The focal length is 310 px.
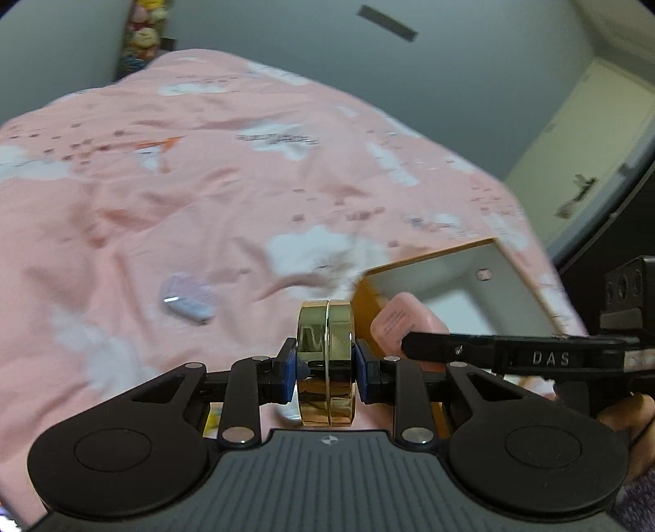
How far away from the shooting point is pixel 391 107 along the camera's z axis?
197.8cm

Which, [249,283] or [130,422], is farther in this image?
[249,283]

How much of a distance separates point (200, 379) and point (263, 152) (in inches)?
23.14

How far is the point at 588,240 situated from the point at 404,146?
5.958 feet

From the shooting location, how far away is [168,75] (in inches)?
25.68

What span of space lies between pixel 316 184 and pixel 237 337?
0.380 m

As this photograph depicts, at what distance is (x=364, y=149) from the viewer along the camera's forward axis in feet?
2.317

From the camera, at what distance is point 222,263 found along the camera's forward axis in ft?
1.178

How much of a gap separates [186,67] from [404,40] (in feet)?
5.204

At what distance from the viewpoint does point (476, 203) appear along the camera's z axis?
105.4 centimetres

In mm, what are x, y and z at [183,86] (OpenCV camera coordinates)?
(-371, -477, 608)

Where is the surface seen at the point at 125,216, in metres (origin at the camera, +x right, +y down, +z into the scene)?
(-0.261, -0.074, 0.324)

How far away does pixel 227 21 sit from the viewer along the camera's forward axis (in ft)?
4.535

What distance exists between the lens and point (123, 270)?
0.285 m

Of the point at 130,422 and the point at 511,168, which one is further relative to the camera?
the point at 511,168

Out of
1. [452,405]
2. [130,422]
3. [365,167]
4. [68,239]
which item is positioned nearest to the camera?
[130,422]

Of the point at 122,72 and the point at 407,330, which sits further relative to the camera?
the point at 122,72

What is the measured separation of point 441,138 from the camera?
2.183 m

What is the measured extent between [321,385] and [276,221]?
0.320 metres

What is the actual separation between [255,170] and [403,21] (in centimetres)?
188.6

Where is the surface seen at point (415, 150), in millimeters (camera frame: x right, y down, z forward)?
(343, -490, 1114)

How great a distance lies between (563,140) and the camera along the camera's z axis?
73.14 inches

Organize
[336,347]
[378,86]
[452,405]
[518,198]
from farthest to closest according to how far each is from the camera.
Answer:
[518,198]
[378,86]
[336,347]
[452,405]
